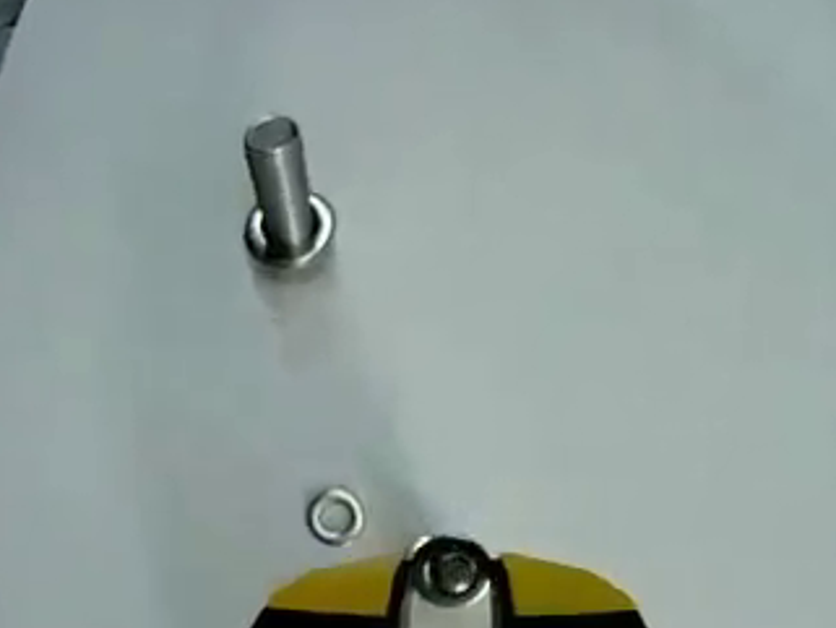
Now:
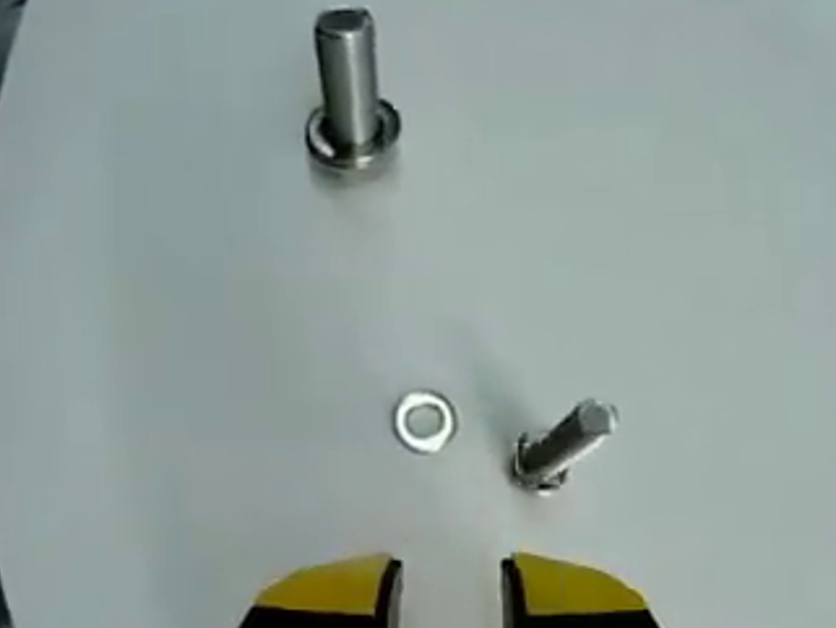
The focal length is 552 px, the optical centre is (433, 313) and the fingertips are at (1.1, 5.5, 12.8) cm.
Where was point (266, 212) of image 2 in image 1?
[206, 304]
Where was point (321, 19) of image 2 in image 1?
[251, 133]
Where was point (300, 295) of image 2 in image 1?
[232, 391]
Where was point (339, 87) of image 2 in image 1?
[272, 197]
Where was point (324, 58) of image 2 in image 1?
[255, 171]
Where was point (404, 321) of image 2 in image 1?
[325, 422]
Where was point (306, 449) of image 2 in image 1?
[230, 532]
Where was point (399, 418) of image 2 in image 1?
[314, 514]
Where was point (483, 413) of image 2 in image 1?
[391, 508]
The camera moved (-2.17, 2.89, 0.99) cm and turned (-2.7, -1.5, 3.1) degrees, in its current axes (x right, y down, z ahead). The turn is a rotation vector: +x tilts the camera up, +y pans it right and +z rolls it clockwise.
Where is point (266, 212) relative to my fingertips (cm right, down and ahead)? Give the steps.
In image 1: (206, 304)
Lens distortion: small
Corrected for the turn = (206, 304) rotated by (2.7, 1.5, -3.1) degrees = (222, 290)
Parallax in y = 290 - 212 = 78 px
Pixels from centre = 290 - 313 = -23 px
Depth = (focal length * move down - pixels from centre * move ahead) / parallax = (552 * 2.89 - (-23) * 0.99) / 78 = (1595.28 - (-22.77)) / 78 = 1618.05 / 78 = 20.7 cm
Right of the camera ≈ -6.5 cm
Down from the camera ≈ -4.0 cm
Offset = (right, down, depth) - fingertips = (-6.5, -4.0, 20.7) - (1.1, 5.5, 12.8) = (-7.6, -9.5, 7.9) cm
Between the fingers? no
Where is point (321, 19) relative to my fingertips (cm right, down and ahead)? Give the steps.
In image 1: (251, 133)
Lens distortion: too large to triangulate
Estimated depth ≈ 15.3 cm
Right of the camera ≈ -3.5 cm
Down from the camera ≈ -9.2 cm
Offset = (right, down, depth) - fingertips = (-3.5, -9.2, 15.3) - (1.1, 5.5, 12.8) = (-4.6, -14.7, 2.5) cm
Between the fingers? no
